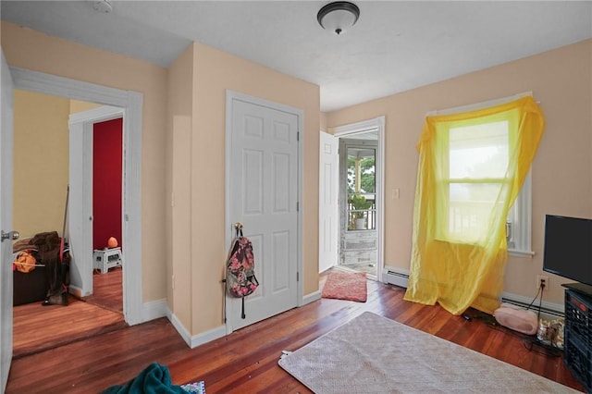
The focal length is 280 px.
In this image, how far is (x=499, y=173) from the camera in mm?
2723

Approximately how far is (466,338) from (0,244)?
3.35 meters

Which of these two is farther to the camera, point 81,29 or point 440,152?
point 440,152

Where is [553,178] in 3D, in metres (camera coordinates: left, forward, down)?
(-2.30, 2.46, -0.16)

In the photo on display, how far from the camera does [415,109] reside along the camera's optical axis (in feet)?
11.0

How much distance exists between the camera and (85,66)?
2.32 metres

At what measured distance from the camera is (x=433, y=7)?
1848 millimetres

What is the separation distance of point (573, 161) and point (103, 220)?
224 inches

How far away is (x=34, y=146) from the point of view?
11.2ft

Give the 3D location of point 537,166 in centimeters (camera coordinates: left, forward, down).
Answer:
(-223, 254, -28)

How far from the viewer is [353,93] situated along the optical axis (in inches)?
139

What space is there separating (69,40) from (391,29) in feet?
8.42

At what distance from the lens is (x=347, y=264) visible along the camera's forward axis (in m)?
4.63

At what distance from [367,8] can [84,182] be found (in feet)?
11.3

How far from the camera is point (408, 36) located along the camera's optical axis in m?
2.19

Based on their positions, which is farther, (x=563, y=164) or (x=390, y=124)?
(x=390, y=124)

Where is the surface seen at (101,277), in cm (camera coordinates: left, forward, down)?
(271, 384, 112)

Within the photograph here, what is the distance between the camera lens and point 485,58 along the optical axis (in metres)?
2.60

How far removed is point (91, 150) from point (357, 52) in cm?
317

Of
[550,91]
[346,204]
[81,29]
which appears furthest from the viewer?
[346,204]

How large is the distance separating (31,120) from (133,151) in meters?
1.98

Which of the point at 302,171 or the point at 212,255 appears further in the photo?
the point at 302,171

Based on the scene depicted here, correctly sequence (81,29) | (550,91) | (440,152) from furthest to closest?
(440,152) → (550,91) → (81,29)
